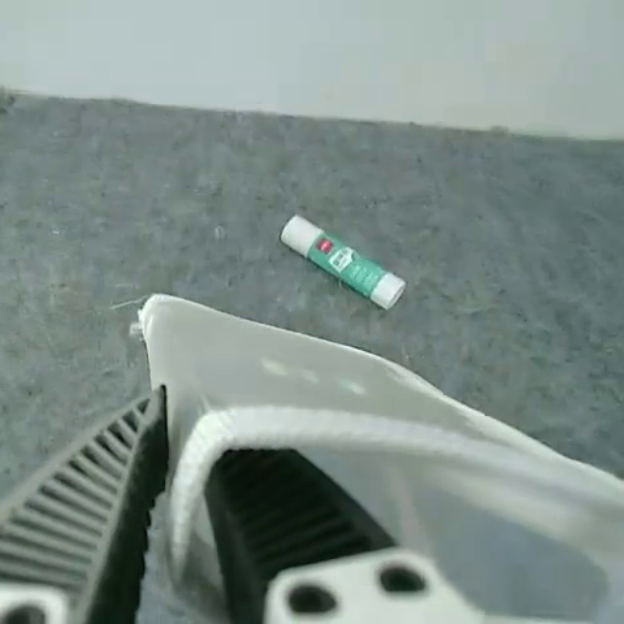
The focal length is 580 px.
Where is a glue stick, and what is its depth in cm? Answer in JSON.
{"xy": [378, 285], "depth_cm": 31.9}
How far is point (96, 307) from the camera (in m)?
0.334
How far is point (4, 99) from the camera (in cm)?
42.6
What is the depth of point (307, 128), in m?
0.418
